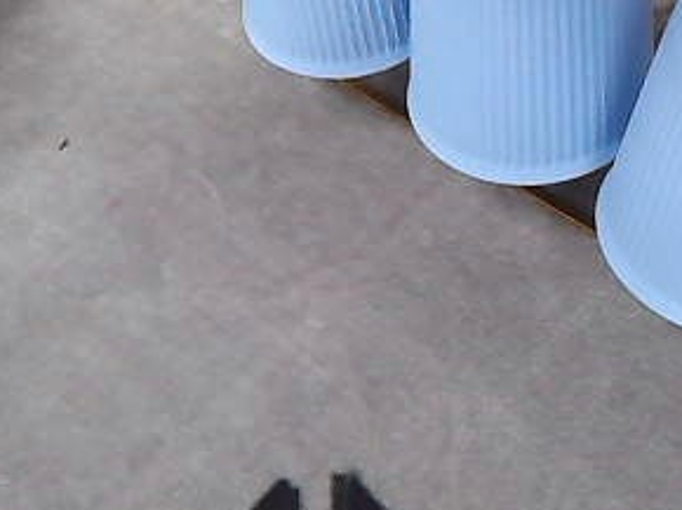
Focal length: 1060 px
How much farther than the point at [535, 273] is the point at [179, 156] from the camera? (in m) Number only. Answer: 0.058
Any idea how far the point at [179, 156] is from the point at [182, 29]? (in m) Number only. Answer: 0.071
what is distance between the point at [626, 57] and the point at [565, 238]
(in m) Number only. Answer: 0.086
